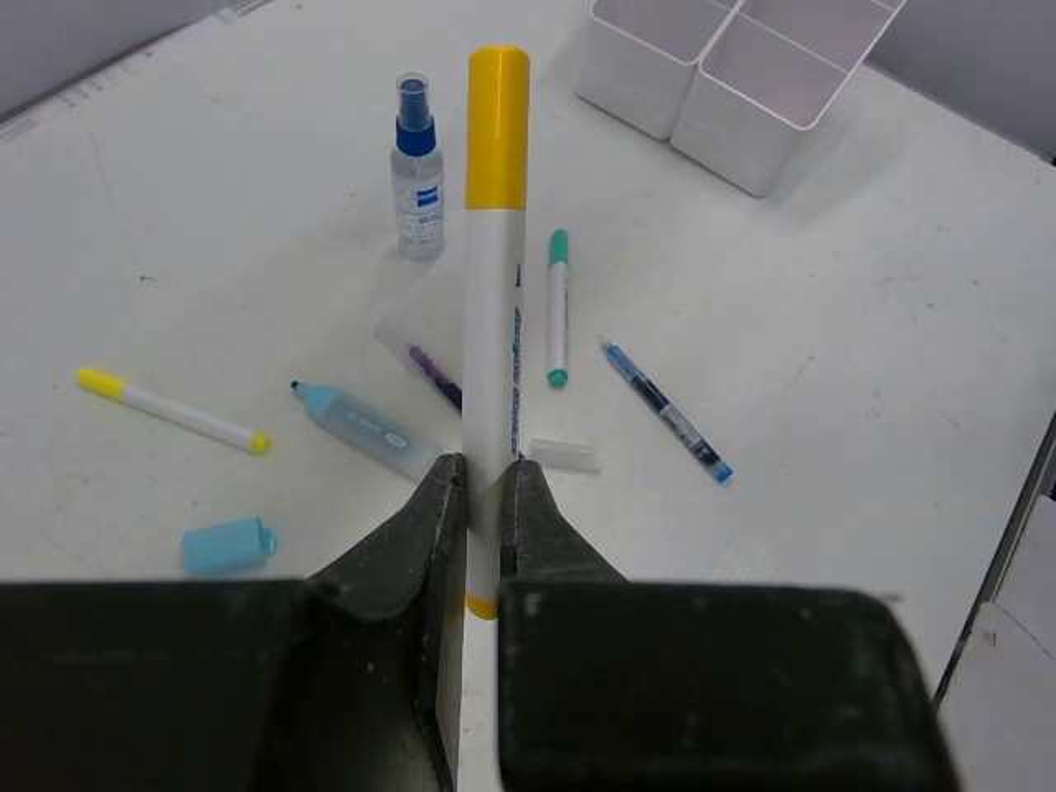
<question>What's the minimum gripper opening that fits around the blue-capped bottle? No need to be exact.</question>
<answer>3 cm</answer>
<question>Which one is farther, camera-wise: the teal-capped marker located at (558, 243) or the yellow highlighter located at (497, 165)?</question>
<answer>the teal-capped marker</answer>
